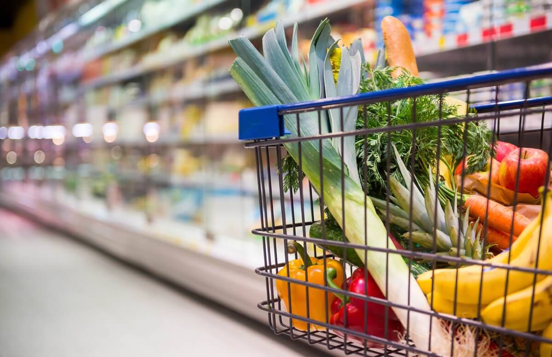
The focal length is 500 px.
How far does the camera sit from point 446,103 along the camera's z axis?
0.97 m

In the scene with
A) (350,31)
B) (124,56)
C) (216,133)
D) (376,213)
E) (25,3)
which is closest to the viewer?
(376,213)

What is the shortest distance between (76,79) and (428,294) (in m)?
6.02

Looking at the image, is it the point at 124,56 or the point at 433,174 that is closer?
the point at 433,174

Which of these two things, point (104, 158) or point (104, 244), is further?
point (104, 158)

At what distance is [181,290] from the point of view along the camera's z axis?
308 cm

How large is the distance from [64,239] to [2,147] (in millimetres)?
6318

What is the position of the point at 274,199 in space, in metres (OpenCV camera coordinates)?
(-0.01, 0.13, 3.05)

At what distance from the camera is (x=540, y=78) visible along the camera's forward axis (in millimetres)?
547

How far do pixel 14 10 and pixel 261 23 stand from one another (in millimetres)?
10350

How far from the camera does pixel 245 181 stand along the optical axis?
131 inches

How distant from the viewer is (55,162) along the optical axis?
6.86 m

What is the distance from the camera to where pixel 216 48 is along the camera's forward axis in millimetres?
3471

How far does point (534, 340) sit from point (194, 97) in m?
3.56

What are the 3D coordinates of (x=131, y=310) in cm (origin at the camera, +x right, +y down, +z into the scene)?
(-78, 71, 268)

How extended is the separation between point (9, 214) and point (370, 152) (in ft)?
26.7

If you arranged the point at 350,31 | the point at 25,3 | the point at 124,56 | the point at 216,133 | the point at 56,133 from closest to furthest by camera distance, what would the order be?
the point at 350,31 → the point at 216,133 → the point at 124,56 → the point at 56,133 → the point at 25,3

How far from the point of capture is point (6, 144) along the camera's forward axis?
33.3 feet

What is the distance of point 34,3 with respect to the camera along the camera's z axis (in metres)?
9.65

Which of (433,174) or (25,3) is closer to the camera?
(433,174)

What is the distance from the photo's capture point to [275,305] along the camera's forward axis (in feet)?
5.30

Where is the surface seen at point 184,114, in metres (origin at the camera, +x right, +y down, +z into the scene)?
(-0.76, -0.53, 4.12)

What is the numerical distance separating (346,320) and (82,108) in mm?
5708
